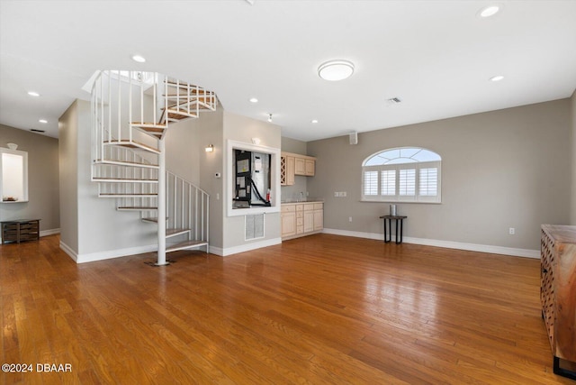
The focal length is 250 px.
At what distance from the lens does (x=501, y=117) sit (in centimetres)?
481

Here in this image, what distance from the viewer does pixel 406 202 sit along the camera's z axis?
6.01 m

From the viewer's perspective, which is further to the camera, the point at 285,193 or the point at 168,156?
the point at 285,193

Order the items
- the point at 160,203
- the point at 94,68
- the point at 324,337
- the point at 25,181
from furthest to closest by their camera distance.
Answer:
the point at 25,181 → the point at 160,203 → the point at 94,68 → the point at 324,337

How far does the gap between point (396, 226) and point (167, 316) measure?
5.14 m

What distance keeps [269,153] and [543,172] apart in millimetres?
5185

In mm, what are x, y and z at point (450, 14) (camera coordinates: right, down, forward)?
(1407, -1536, 2176)

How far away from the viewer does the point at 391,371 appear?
167 centimetres

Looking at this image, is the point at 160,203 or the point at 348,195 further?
the point at 348,195

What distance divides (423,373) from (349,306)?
40.5 inches

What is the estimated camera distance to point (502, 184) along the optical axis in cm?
482

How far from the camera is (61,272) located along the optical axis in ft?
12.2

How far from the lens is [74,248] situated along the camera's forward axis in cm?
446

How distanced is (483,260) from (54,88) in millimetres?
7561

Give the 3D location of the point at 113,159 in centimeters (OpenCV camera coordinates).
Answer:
(-321, -61, 462)

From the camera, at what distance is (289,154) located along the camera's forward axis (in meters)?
6.71

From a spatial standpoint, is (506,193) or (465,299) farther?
(506,193)

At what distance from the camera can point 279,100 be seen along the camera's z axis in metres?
4.34

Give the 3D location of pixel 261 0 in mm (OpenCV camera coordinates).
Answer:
(-212, -1531, 2006)

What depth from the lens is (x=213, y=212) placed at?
16.4 feet

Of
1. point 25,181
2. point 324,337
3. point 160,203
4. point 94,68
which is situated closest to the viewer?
point 324,337

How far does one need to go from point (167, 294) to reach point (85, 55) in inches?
114

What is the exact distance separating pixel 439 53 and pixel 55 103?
6.07 meters
